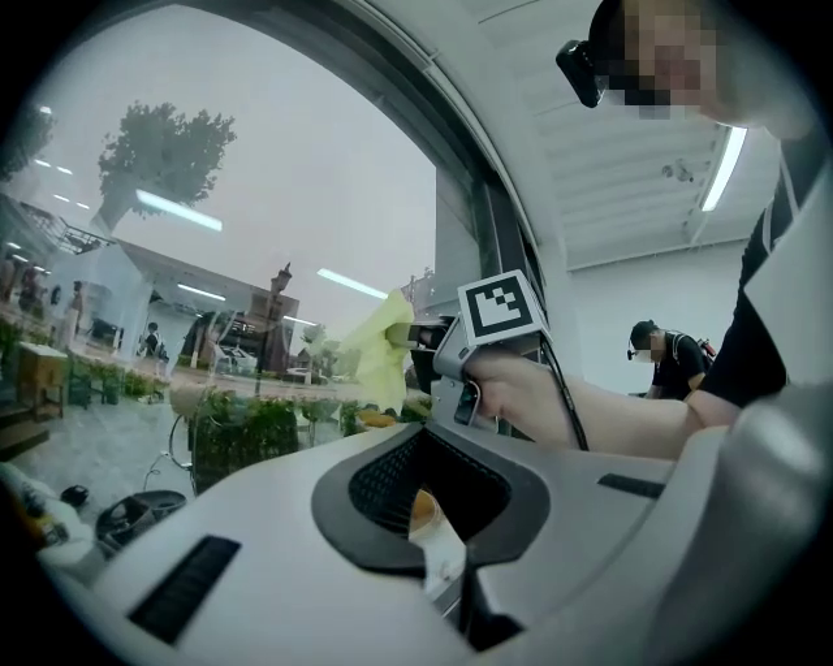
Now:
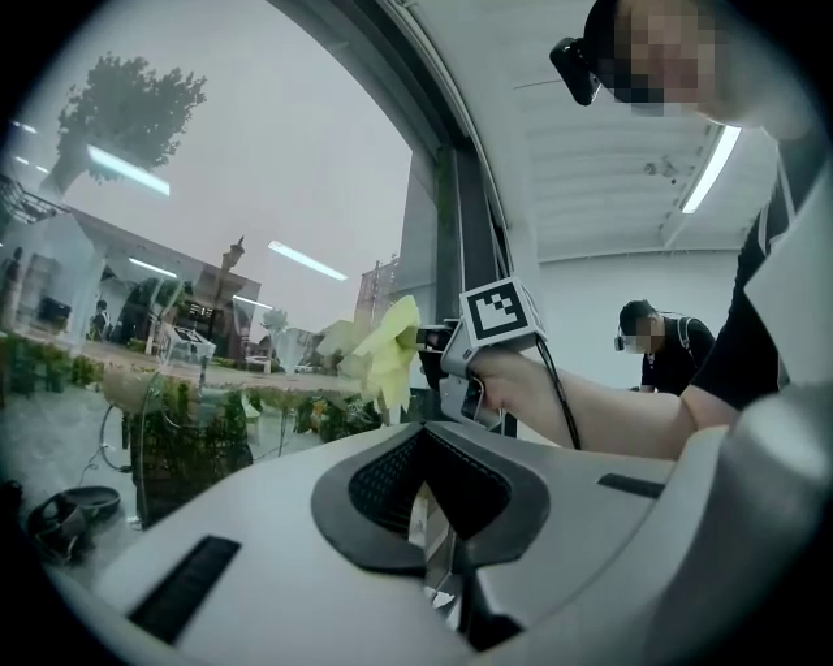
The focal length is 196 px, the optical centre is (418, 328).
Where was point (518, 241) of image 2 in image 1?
[549, 255]
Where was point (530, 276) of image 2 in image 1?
[561, 286]
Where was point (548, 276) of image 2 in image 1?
[579, 283]
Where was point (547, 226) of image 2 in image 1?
[574, 236]
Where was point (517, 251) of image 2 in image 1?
[548, 265]
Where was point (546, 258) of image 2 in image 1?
[575, 266]
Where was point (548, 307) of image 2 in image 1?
[579, 314]
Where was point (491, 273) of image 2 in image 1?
hidden
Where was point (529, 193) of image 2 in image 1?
[554, 209]
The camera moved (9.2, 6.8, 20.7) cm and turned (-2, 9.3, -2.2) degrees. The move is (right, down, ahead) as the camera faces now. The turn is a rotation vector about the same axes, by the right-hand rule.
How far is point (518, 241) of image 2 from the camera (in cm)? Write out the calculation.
In image 1: (549, 255)
Lens distortion: too large to triangulate
Estimated depth ~ 155.8 cm
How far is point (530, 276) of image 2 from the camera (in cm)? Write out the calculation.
In image 1: (561, 286)
Lens distortion: too large to triangulate
Estimated depth ~ 145.9 cm
